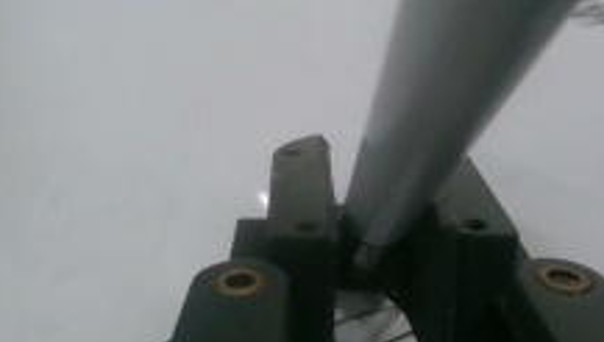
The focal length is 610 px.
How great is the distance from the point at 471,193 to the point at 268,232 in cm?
2.9

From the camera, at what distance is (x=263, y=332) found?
6.3 centimetres

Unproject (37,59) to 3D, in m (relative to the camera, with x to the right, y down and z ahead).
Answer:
(-0.084, -0.035, 0.191)

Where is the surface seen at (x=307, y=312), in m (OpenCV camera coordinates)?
(0.001, 0.018, 0.078)

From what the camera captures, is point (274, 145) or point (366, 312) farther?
point (274, 145)

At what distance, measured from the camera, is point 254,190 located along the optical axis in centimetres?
14.2

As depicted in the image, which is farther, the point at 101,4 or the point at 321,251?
the point at 101,4

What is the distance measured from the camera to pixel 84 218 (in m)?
0.161

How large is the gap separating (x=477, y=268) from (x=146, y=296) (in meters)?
0.093

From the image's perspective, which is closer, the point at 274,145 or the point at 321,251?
the point at 321,251

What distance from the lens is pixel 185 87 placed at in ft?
0.531

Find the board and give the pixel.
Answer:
(1, 95)

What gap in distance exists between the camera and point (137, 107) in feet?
0.546

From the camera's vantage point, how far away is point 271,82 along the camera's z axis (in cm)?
15.1

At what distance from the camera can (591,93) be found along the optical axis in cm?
11.7

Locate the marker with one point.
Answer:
(502, 1)

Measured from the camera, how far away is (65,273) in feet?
0.515

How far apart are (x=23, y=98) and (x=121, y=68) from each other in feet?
0.122

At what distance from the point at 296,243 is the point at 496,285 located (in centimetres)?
2.5
